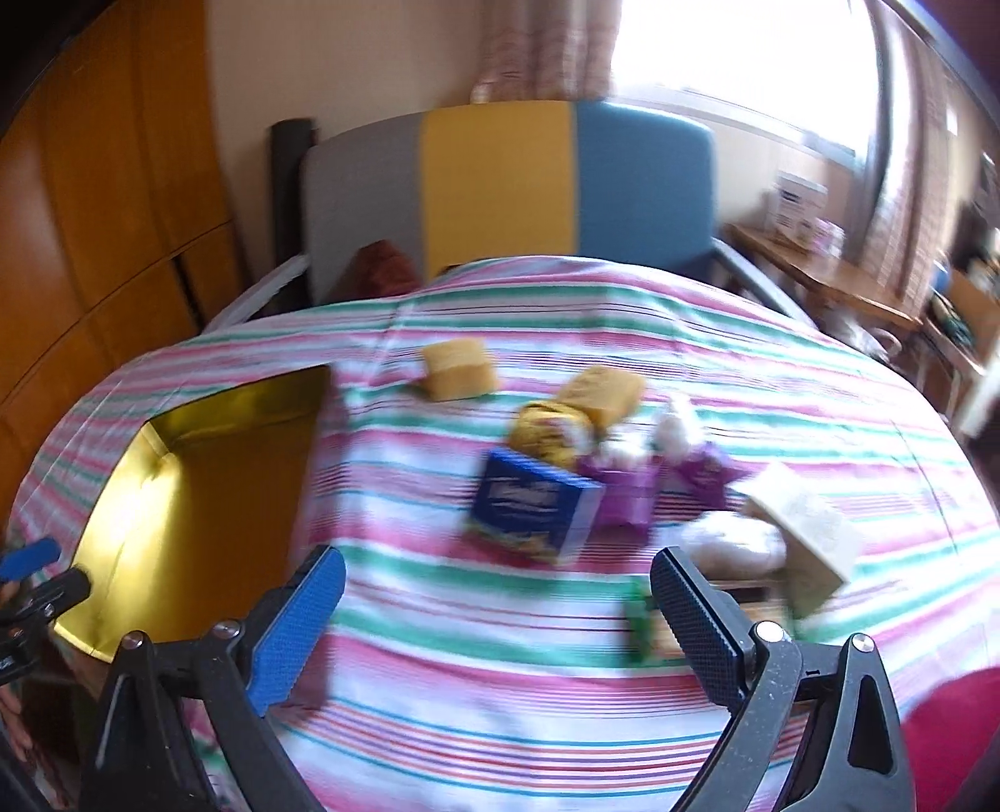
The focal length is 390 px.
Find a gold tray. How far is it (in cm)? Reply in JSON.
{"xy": [189, 528], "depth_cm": 26.5}
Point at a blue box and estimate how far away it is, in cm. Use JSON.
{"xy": [529, 506], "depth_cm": 23.7}
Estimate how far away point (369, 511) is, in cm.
27.3
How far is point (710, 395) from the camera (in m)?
0.36
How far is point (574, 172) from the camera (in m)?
0.76
